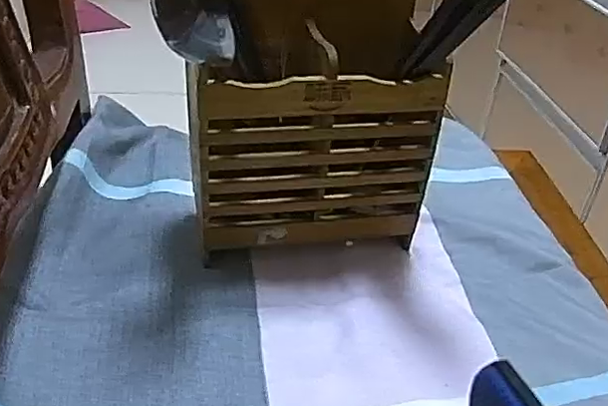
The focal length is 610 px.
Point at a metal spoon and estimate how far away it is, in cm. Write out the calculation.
Position in the image: (189, 12)
Edges: (155, 22), (229, 5)
Span in pixels = √((229 - 155)² + (22 - 5)²) = 76 px
Actual span ≈ 3.5 cm
Distance from the camera = focal length · actual span / span in pixels = 610 · 3.5 / 76 = 28.1 cm
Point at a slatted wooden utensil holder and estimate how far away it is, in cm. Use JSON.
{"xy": [319, 167], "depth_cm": 34.8}
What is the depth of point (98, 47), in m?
1.824
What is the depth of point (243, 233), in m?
0.369
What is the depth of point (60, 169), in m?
0.417
